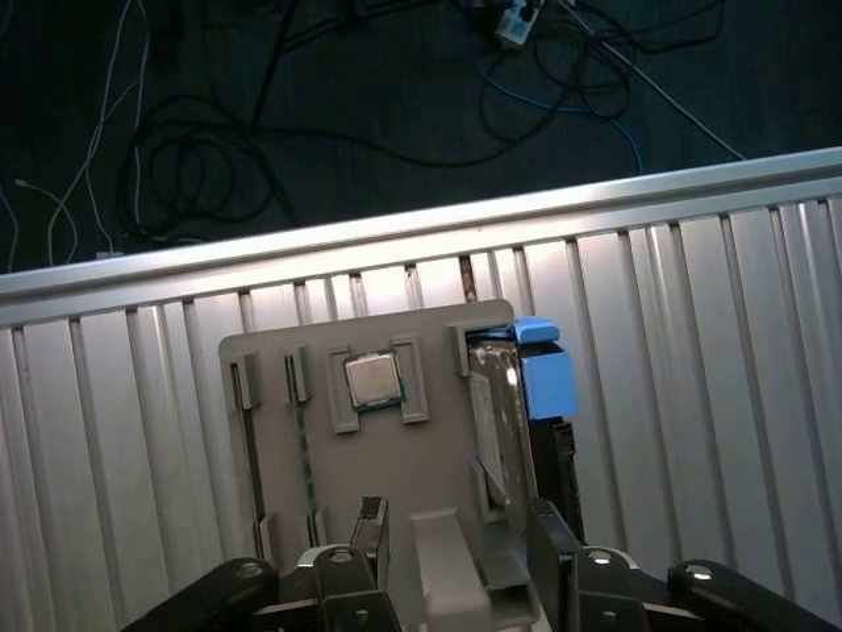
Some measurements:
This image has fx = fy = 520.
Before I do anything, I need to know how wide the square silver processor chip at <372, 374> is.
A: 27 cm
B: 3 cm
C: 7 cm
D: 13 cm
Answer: B
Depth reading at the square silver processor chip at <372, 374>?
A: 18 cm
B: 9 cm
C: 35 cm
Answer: C
